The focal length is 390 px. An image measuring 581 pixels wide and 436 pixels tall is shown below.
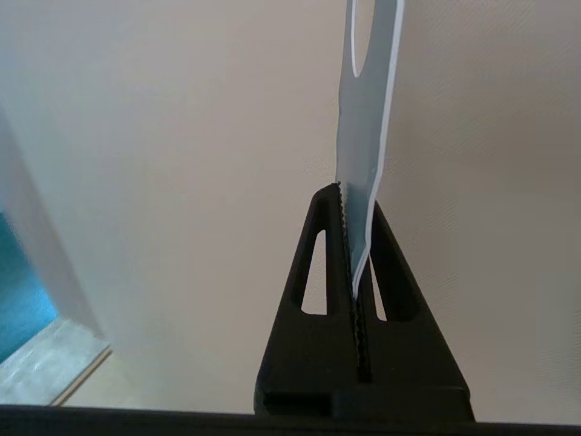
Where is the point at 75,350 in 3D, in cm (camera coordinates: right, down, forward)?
(-63.4, 39.4, 117.4)

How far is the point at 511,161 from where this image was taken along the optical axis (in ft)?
0.49

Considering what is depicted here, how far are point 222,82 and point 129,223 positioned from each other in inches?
11.57

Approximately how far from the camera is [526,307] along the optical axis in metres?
0.17

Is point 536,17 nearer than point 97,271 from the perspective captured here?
Yes

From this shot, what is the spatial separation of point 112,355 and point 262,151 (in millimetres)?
1070

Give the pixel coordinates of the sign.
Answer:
[367, 133]

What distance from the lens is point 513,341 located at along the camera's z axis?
0.19 m

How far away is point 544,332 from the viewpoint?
0.17 meters

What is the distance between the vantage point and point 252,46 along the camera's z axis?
0.21m

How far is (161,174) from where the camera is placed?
1.177 ft

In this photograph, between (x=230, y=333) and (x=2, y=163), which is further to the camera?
(x=2, y=163)

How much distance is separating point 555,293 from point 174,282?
1.295ft

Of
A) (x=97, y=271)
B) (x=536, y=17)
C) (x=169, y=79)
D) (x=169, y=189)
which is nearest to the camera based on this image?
(x=536, y=17)

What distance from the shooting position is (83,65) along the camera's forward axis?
0.36m

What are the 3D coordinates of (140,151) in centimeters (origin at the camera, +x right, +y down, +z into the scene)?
(-13.8, -6.2, 36.5)

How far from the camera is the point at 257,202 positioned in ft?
0.91

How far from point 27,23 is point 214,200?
268 mm
